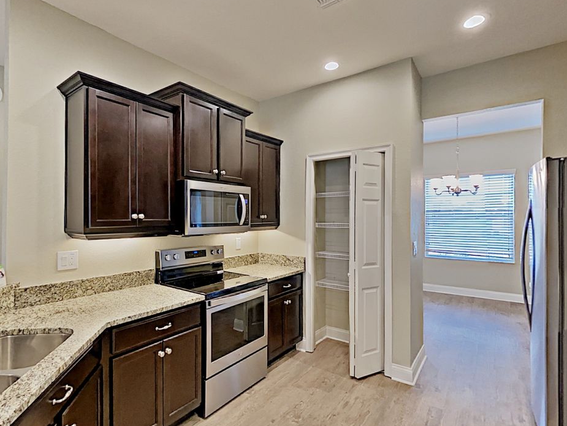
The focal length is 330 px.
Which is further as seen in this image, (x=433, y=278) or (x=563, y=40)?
(x=433, y=278)

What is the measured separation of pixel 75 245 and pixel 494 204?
670 centimetres

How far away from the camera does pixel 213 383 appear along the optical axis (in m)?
2.39

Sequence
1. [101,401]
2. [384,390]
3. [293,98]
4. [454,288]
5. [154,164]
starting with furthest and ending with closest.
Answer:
[454,288] > [293,98] > [384,390] > [154,164] > [101,401]

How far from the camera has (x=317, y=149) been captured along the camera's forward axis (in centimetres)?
371

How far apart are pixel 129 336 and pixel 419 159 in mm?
3072

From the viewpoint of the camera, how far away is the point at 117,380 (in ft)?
5.73

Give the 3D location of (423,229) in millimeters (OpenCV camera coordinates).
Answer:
(1451, 186, 3661)

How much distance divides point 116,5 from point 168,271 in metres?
2.05

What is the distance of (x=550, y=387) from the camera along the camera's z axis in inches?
87.9

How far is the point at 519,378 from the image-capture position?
10.9 feet

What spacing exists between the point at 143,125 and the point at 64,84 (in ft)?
1.81

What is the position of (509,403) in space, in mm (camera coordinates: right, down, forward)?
(1805, 1556, 2855)

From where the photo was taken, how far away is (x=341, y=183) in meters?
3.90

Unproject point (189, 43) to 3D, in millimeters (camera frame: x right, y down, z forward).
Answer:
(-824, -1439, 2728)

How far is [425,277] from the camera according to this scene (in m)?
7.05

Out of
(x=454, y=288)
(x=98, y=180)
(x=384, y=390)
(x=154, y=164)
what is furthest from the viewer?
(x=454, y=288)

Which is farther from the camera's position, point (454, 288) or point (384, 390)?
point (454, 288)

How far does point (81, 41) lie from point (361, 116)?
8.41 ft

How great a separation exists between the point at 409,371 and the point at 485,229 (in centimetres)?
431

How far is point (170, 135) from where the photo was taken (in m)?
2.52

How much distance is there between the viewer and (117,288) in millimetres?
2401
